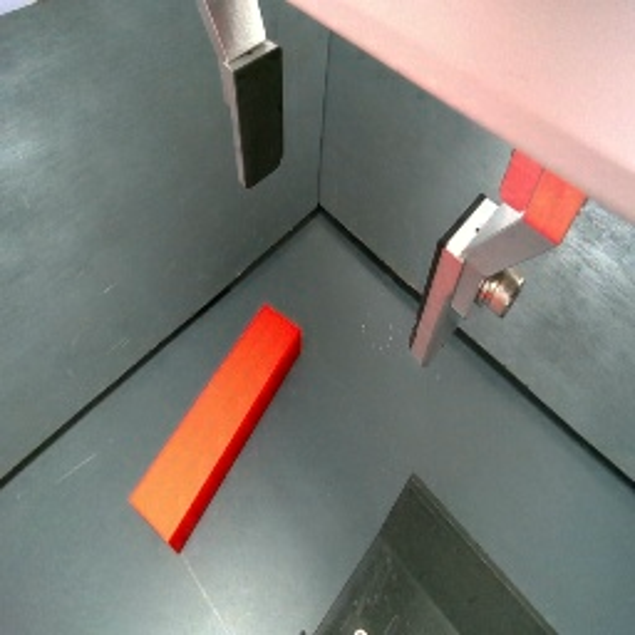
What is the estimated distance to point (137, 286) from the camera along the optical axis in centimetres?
32.0

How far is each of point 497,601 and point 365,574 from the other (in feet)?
0.253

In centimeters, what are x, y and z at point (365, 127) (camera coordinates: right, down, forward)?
(5.5, -14.3, 38.4)

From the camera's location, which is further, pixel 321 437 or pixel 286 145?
pixel 286 145

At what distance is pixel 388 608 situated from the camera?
0.788 ft

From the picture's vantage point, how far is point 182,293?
339 millimetres

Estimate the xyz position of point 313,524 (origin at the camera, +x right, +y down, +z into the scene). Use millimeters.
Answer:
(2, 107, 271)

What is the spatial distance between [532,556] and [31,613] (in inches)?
12.94

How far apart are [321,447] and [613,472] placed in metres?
0.219

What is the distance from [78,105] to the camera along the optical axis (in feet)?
0.963

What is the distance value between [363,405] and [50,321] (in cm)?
24.4

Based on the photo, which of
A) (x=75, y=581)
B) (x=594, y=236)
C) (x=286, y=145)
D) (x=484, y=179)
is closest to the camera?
(x=75, y=581)

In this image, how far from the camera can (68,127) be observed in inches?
11.44

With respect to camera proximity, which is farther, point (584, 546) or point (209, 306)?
point (209, 306)

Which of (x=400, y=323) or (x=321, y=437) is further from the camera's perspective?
(x=400, y=323)

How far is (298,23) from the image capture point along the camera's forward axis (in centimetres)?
38.8

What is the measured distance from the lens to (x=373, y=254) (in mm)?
389

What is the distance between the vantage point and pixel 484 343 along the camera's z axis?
1.063 ft

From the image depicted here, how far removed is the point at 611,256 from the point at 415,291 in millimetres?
149

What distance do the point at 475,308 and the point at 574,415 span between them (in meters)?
0.094

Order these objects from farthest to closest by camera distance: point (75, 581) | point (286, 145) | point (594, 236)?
1. point (286, 145)
2. point (594, 236)
3. point (75, 581)

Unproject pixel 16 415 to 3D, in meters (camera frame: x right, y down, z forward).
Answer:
(-0.214, 0.052, 0.280)

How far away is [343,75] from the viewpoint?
15.67 inches
